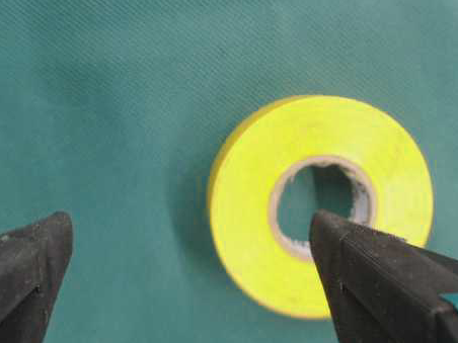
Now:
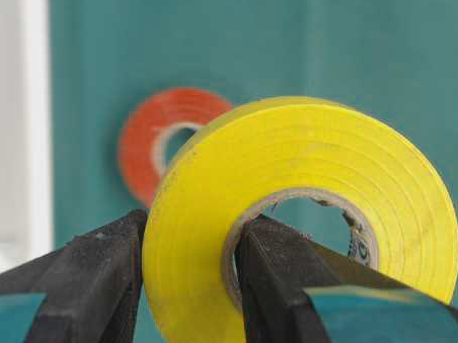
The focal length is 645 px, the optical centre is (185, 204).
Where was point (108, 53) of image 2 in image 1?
out of view
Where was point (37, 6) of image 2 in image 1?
out of view
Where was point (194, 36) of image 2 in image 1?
out of view
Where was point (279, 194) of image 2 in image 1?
moved
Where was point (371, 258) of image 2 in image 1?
moved
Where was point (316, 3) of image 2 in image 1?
out of view
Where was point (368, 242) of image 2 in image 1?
moved
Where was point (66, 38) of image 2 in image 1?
out of view
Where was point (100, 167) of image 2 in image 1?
out of view
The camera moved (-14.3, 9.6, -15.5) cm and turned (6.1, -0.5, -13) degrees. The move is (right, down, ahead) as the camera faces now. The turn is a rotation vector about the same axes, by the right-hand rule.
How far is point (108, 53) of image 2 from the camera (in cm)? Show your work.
In image 1: out of view, so can't triangulate
Depth: about 38.0 cm
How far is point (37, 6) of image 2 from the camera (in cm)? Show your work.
In image 1: out of view, so can't triangulate
Depth: about 33.9 cm
